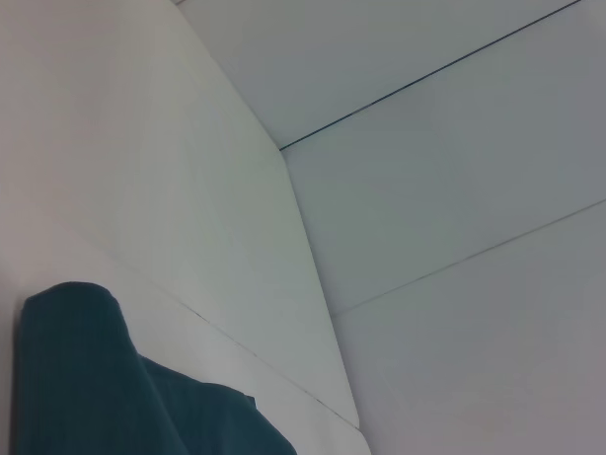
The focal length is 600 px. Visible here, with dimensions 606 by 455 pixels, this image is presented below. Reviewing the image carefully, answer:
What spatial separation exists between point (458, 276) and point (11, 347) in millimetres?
749

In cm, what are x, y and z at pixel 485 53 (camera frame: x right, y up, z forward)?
(32.9, 31.4, 110.2)

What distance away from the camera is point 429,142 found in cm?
107.4

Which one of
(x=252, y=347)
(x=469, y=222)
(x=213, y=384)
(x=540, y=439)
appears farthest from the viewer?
(x=469, y=222)

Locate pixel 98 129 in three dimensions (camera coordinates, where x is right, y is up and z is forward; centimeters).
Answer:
(-16.6, 7.9, 49.0)

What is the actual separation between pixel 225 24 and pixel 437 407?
0.657 meters

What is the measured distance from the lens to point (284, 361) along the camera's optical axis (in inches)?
26.90

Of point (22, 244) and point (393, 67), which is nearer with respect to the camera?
point (22, 244)

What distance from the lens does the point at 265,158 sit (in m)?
1.042

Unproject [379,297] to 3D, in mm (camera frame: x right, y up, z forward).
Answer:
(125, -115, 983)

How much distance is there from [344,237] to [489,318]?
0.952ft

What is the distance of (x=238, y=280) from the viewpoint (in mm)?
651

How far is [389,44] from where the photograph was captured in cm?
105.7

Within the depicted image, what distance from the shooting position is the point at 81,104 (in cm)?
48.0

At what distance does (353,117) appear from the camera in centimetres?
117.1

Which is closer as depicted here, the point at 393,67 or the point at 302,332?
the point at 302,332

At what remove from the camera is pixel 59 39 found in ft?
1.619

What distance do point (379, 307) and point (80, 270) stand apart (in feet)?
2.165

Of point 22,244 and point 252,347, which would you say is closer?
point 22,244

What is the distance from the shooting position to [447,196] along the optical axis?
1.012 m

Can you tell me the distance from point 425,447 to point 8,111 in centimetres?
69.3

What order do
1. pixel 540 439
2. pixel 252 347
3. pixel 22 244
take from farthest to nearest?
pixel 540 439 > pixel 252 347 > pixel 22 244

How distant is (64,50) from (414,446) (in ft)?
2.202
